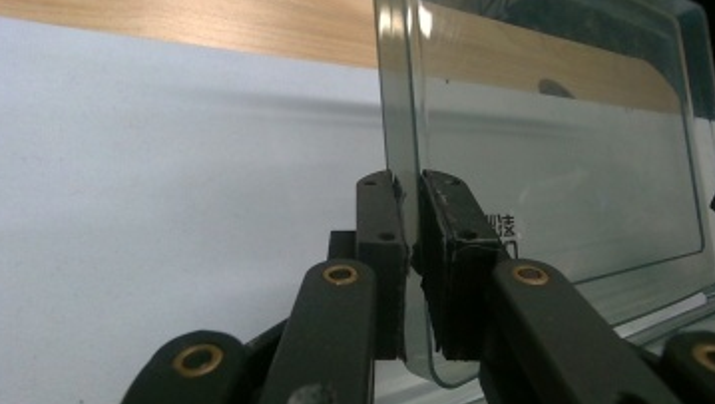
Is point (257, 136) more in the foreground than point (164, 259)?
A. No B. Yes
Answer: A
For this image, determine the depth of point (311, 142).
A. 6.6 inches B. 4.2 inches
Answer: A
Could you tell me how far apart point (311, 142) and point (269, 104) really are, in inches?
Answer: 0.9 inches.
